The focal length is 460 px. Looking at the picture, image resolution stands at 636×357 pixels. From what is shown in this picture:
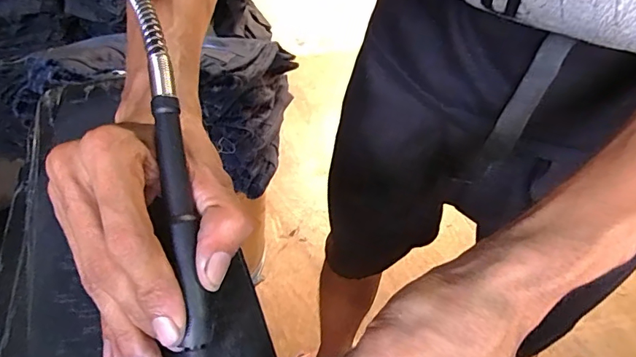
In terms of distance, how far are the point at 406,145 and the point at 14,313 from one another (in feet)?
1.416

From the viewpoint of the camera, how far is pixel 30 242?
0.258m

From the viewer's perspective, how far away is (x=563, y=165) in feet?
1.565

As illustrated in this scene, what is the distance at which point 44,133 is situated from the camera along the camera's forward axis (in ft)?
1.049

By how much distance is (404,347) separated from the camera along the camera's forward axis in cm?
19.2

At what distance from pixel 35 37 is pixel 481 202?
1313mm

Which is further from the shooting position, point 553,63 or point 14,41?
point 14,41

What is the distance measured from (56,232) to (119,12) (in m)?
1.202

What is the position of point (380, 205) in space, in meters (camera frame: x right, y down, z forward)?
(0.079, 0.036, 0.624)

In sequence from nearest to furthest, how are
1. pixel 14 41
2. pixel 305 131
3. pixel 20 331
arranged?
1. pixel 20 331
2. pixel 14 41
3. pixel 305 131

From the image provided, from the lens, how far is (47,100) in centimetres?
34.5

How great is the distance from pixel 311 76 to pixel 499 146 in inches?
62.00

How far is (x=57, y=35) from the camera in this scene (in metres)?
1.307

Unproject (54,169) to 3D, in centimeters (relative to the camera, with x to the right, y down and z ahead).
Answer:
(-12.1, -0.4, 19.7)

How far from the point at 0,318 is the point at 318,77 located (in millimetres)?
1822

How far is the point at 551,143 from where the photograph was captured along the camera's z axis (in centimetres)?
46.9

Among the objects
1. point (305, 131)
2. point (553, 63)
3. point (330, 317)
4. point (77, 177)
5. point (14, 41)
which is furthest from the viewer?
point (305, 131)

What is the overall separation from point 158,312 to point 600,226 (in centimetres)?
19.8

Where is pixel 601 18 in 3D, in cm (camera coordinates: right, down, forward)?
(14.9, -8.5, 26.9)

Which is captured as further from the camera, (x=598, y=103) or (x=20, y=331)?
(x=598, y=103)

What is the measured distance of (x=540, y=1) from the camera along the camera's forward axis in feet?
0.929

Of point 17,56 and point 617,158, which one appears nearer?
point 617,158

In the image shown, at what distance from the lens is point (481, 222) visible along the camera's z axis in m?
0.612
